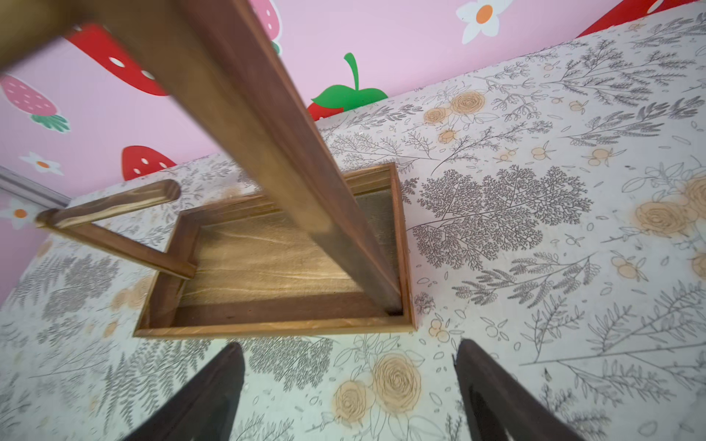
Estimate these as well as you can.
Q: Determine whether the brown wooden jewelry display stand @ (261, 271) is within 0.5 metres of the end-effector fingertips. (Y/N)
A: Y
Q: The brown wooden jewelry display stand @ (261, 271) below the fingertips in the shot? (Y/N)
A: N
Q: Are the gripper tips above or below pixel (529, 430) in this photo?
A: above
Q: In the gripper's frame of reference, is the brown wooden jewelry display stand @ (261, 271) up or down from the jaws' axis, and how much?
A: down by 0.103 metres
